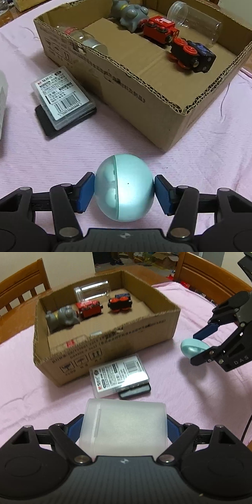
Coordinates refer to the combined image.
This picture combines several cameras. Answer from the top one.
How about the teal egg @ [124, 188], does it exceed 60 millimetres across? No.
What depth does the camera see the teal egg @ [124, 188] at? [millimetres] 126 millimetres.
